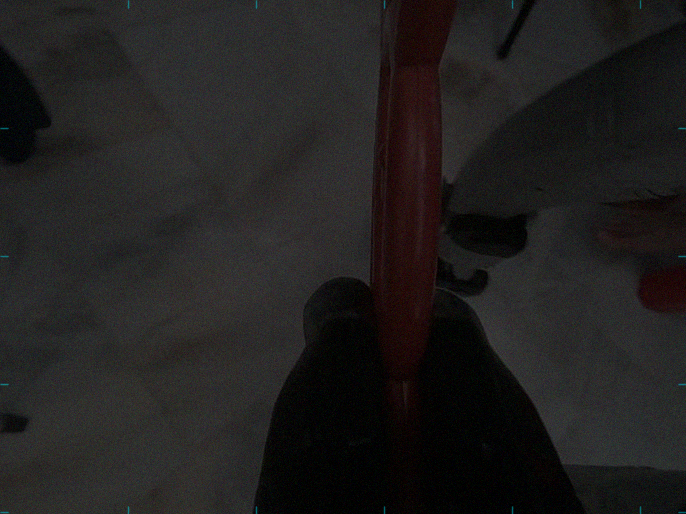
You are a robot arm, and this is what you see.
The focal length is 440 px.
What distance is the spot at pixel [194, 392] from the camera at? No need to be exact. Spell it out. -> seven hundred twenty-eight millimetres
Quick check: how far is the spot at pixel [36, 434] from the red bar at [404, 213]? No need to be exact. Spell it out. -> eight hundred fifty-nine millimetres
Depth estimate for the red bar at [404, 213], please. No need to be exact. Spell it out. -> sixty-seven millimetres
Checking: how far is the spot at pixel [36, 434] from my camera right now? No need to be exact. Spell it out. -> six hundred ninety-seven millimetres
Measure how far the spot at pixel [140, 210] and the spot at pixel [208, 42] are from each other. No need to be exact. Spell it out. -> three hundred sixty-three millimetres
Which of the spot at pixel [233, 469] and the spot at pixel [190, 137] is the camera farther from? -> the spot at pixel [190, 137]
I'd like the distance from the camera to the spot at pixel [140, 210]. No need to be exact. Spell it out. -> eight hundred two millimetres
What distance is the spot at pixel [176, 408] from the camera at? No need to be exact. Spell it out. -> seven hundred twenty-one millimetres
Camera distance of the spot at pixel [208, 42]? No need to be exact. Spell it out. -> eight hundred sixty-three millimetres
